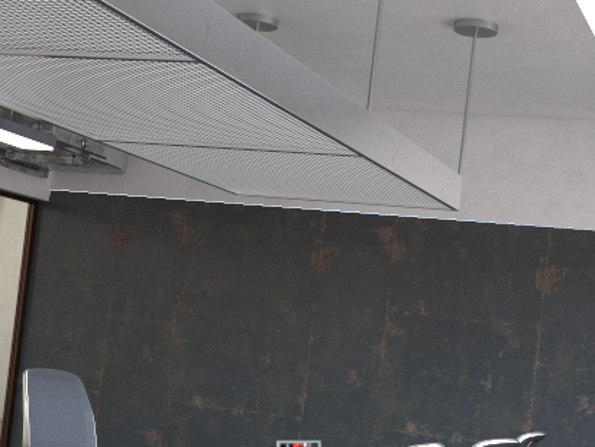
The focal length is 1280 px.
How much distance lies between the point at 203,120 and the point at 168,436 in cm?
549

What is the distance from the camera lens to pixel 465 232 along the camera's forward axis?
31.9ft

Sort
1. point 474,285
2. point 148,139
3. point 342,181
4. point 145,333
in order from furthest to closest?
point 145,333, point 474,285, point 342,181, point 148,139

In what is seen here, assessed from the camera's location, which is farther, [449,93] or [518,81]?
[449,93]

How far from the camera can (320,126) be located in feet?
16.8

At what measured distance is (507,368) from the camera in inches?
372

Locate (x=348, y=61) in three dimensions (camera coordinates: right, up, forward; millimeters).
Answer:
(340, 1065, 8583)

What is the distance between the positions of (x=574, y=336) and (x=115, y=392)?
12.5ft

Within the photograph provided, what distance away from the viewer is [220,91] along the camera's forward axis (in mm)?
4715

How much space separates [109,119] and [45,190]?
5554 millimetres

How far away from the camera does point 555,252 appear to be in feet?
31.0

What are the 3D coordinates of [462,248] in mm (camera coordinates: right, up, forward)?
(1254, -186, 9707)

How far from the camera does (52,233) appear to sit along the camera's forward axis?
36.2 ft

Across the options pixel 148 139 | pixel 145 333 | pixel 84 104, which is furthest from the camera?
pixel 145 333

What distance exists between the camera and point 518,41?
752 centimetres

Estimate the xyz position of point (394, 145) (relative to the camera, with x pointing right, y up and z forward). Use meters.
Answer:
(0.45, 0.36, 6.01)

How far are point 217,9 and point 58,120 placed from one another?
184 centimetres

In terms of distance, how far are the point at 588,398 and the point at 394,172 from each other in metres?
3.88

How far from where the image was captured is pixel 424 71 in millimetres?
8588

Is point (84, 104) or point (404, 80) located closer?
point (84, 104)

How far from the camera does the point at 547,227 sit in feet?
31.1

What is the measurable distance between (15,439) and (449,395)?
3.80 meters

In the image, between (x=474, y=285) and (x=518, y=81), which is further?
(x=474, y=285)
